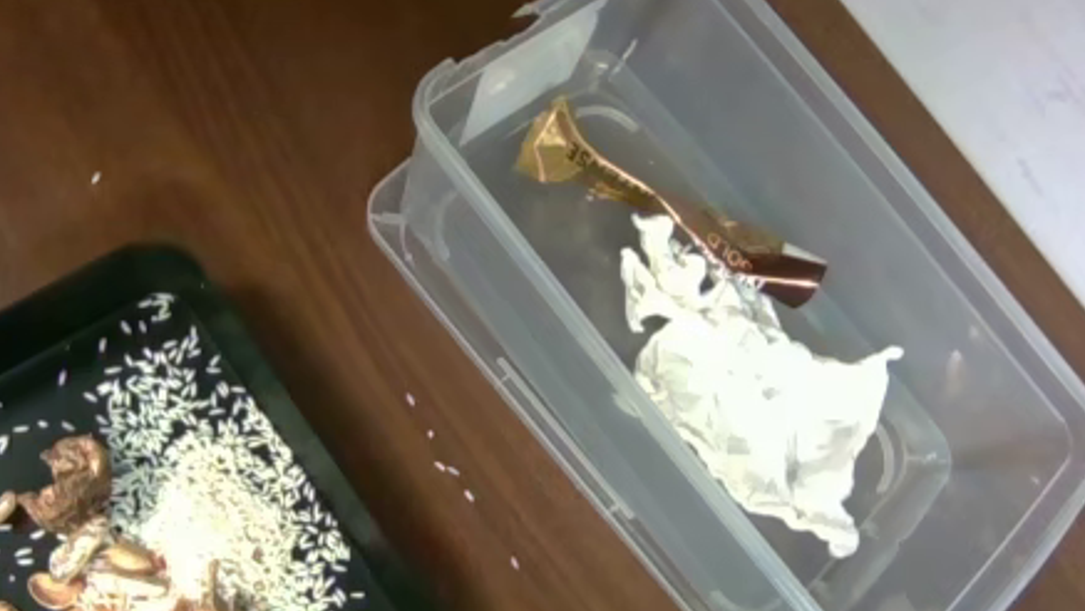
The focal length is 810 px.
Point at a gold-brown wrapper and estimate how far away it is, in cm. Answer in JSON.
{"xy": [557, 157], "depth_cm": 42.5}
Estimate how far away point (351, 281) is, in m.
0.41
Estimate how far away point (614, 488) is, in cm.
40.5
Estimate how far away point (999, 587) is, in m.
0.33
